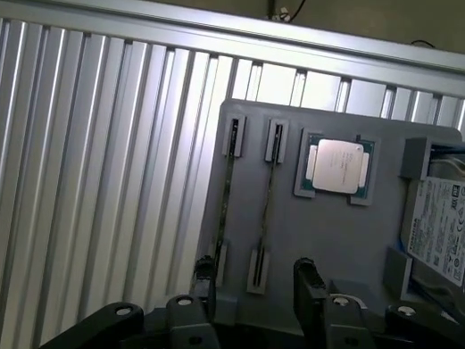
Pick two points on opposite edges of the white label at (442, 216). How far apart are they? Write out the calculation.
Real size ≈ 6.0 cm
Endpoints: (434, 268), (449, 181)
Size in pixels = √((449 - 434)² + (268 - 181)²) = 88 px
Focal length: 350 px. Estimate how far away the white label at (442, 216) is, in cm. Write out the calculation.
Distance = focal length × real size / size in pixels = 350 × 6.0 / 88 = 23.9 cm
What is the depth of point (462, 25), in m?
1.088
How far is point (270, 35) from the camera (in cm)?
30.9
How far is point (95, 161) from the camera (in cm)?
32.6
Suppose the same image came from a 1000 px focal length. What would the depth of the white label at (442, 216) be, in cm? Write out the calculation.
Distance = focal length × real size / size in pixels = 1000 × 6.0 / 88 = 68.2 cm
